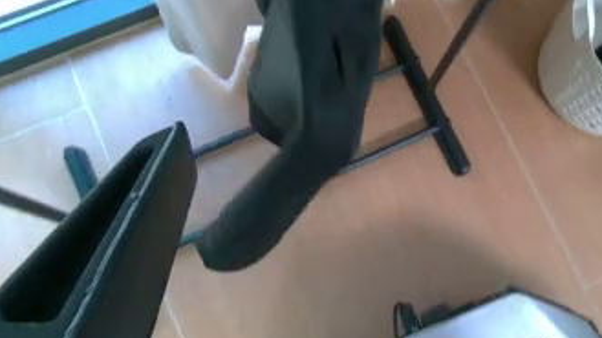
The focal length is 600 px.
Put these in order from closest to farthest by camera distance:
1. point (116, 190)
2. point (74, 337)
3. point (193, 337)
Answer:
point (74, 337) < point (116, 190) < point (193, 337)

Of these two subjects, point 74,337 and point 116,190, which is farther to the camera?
point 116,190

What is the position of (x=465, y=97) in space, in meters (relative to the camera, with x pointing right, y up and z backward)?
(0.378, 0.165, -1.337)

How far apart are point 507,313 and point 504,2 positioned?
763 millimetres

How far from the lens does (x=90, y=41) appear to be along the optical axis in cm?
135.6

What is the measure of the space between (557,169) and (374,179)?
421 mm

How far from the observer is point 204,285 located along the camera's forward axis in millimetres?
1264

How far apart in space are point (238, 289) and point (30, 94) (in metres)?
0.612

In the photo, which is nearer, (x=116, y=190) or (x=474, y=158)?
(x=116, y=190)

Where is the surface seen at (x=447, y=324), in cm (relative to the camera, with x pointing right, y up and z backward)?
(25.2, -26.7, -100.7)

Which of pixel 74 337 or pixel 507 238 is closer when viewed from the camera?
pixel 74 337

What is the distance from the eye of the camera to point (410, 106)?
1332 mm

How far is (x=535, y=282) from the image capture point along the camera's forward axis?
49.26 inches

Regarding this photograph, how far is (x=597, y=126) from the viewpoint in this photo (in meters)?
1.225

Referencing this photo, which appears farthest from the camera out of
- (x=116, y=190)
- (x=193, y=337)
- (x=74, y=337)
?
(x=193, y=337)

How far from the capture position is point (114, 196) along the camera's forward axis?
17.1 centimetres

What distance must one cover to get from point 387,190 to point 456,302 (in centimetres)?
28.2

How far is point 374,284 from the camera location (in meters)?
1.257

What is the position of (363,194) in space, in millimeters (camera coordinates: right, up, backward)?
(137, -54, -1295)

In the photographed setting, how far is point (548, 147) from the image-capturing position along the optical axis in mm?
1311

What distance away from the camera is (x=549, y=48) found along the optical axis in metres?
1.227

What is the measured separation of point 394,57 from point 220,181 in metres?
0.476

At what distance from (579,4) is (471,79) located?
325 millimetres
